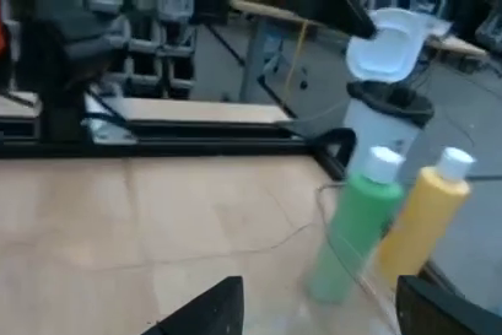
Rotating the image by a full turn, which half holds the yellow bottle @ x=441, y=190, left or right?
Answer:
right
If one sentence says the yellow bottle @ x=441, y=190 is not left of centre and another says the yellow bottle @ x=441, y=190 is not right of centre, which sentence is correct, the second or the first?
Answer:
the first
